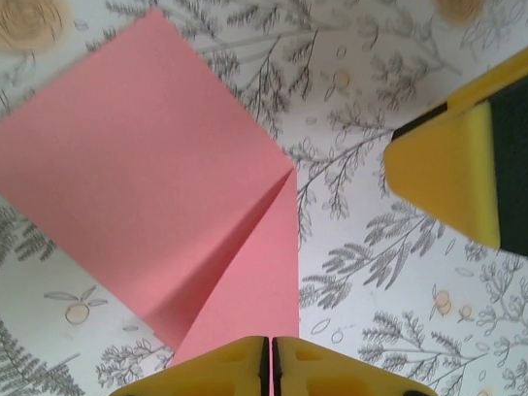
### Which way should the end effector shift to line up with the paper at x=135, y=164, left or right? Tell me briefly.
From what I can see, left.

### please estimate depth for the paper at x=135, y=164
Answer in a sentence.
Its depth is about 15.6 centimetres.

### camera view, up or down, to get the fingers pointed at the paper at x=135, y=164
Tell me briefly.
Up, as the camera sees it.

